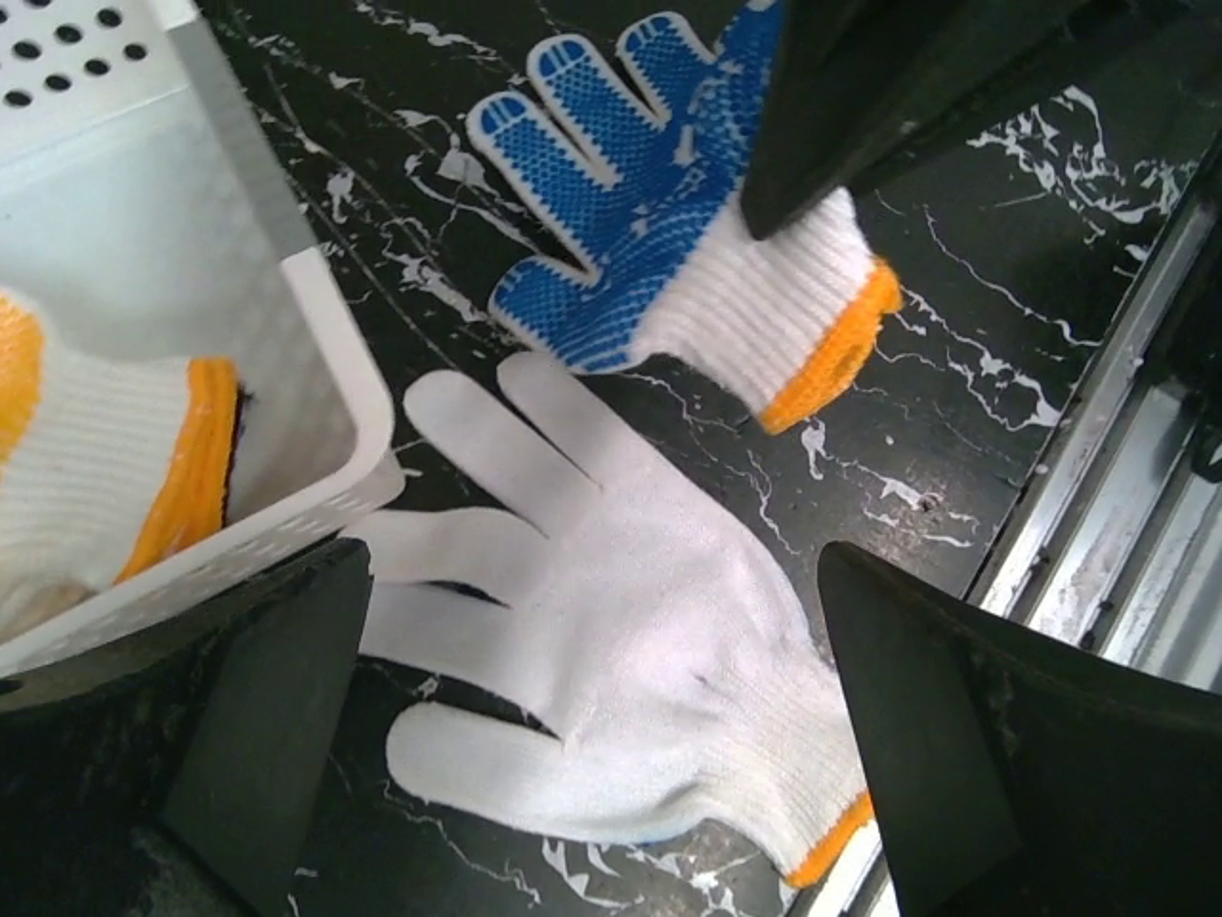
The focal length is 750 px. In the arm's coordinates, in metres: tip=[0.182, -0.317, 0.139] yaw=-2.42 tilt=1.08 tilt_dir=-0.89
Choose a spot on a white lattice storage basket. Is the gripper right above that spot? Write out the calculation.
White lattice storage basket: at (155, 230)
Spot straight below the gripper: (569, 587)
Gap right in the image ≈ -0.162 m
Gap up in the image ≈ 0.133 m
Image right, in the arm's axes = (cos(yaw), sin(yaw)) = (cos(-2.42), sin(-2.42)) = (-0.751, -0.661)
Image up, in the arm's axes = (-sin(yaw), cos(yaw)) = (0.661, -0.751)
Move = gap right × image right + gap up × image up = -0.162 × (-0.751, -0.661) + 0.133 × (0.661, -0.751) = (0.210, 0.007) m
Target = tip + move = (0.182, -0.317) + (0.210, 0.007) = (0.392, -0.310) m
Distance to move = √(0.210² + 0.007²) = 0.210 m
Lined up (within 0.02 m)? 0.210 ≥ 0.02, so no
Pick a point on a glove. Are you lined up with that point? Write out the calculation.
Glove: at (646, 631)
Spot straight below the gripper: (569, 587)
Gap right in the image ≈ 0.026 m
Gap up in the image ≈ -0.015 m
Image right, in the arm's axes = (cos(yaw), sin(yaw)) = (cos(-2.42), sin(-2.42)) = (-0.751, -0.661)
Image up, in the arm's axes = (-sin(yaw), cos(yaw)) = (0.661, -0.751)
Move = gap right × image right + gap up × image up = 0.026 × (-0.751, -0.661) + (-0.015) × (0.661, -0.751) = (-0.029, -0.006) m
Target = tip + move = (0.182, -0.317) + (-0.029, -0.006) = (0.153, -0.323) m
Distance to move = √((-0.029)² + (-0.006)²) = 0.030 m
Lined up (within 0.02 m)? 0.030 ≥ 0.02, so no
